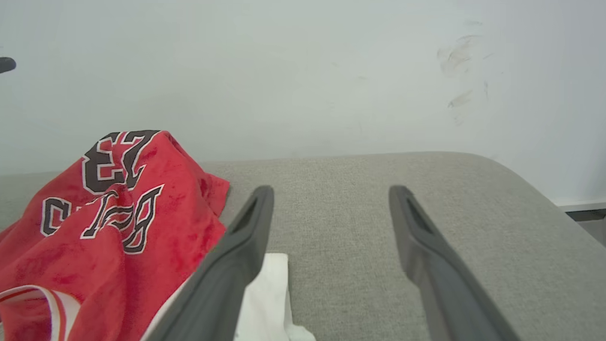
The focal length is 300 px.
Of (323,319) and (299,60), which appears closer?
(323,319)

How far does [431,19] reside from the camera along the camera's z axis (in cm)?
51.0

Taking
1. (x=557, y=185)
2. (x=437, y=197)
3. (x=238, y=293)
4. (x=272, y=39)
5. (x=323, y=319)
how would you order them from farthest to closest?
(x=557, y=185)
(x=272, y=39)
(x=437, y=197)
(x=323, y=319)
(x=238, y=293)

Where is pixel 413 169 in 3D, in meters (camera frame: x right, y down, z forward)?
(0.152, -0.002, 0.392)

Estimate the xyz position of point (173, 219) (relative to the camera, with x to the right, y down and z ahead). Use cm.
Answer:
(-11.6, 4.4, 26.9)

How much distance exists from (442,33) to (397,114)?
16.7 cm

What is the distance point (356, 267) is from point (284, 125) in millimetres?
408

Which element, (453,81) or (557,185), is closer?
(453,81)

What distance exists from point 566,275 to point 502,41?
478 millimetres

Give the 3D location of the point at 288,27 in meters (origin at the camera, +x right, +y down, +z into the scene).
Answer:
(-0.025, -0.250, 0.517)

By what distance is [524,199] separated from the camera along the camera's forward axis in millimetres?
331

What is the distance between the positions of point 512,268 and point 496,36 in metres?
0.482

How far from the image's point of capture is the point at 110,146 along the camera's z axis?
1.111ft

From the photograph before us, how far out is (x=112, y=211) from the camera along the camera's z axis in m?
0.280

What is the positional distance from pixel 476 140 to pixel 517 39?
213 mm

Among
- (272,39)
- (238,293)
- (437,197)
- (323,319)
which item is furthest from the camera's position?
(272,39)

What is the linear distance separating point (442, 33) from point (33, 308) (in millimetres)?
649

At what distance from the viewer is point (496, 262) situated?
24.2cm

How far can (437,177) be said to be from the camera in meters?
0.372

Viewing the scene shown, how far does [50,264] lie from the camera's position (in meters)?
0.245

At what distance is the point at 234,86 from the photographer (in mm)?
566

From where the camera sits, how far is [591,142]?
631 millimetres
